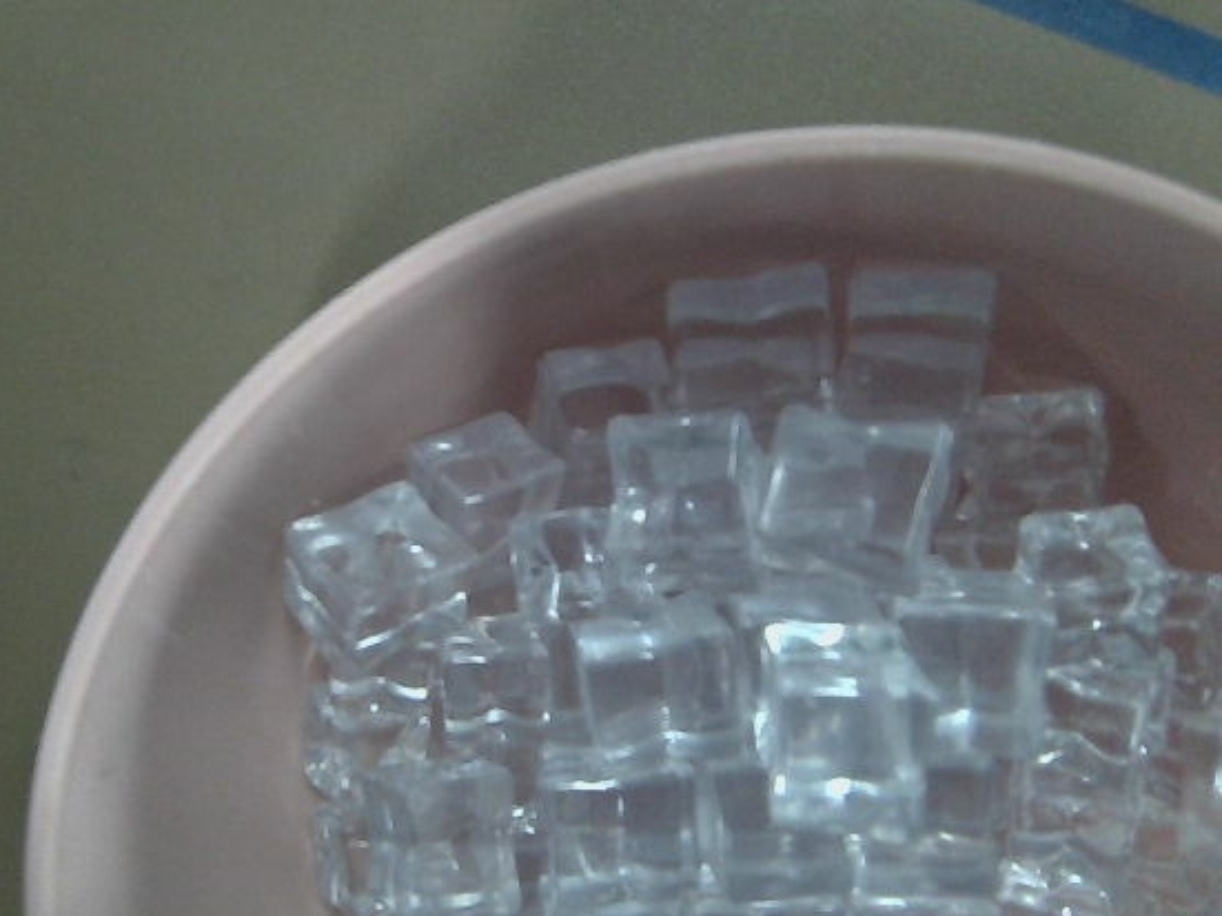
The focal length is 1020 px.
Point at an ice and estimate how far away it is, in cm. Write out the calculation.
Pixel: (854, 495)
Endpoints: (768, 477), (940, 510)
Apparent size = √((940 - 768)² + (510 - 477)²) = 175 px
Physical size ≈ 2.7 cm
Distance from the camera = focal length · physical size / apparent size = 1020 · 2.7 / 175 = 15.7 cm
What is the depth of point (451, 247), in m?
0.119
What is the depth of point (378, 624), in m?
0.174
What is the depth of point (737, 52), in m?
0.207
